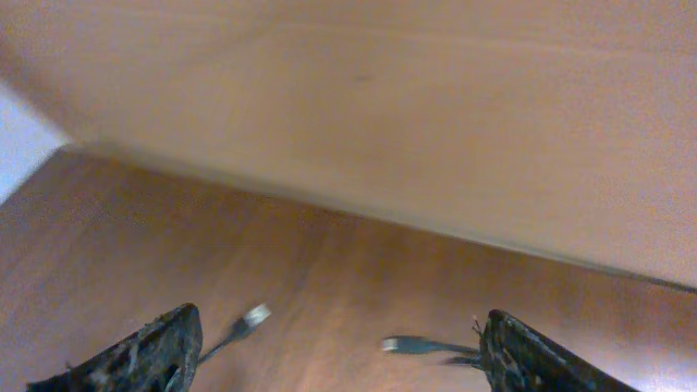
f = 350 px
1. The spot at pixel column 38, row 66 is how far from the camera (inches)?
14.8 in.
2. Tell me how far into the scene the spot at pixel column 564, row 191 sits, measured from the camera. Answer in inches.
9.3 in.
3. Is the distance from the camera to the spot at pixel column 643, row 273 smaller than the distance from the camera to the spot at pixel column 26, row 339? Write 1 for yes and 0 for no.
1
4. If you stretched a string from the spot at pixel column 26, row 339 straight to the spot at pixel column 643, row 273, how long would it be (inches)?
21.2 in.
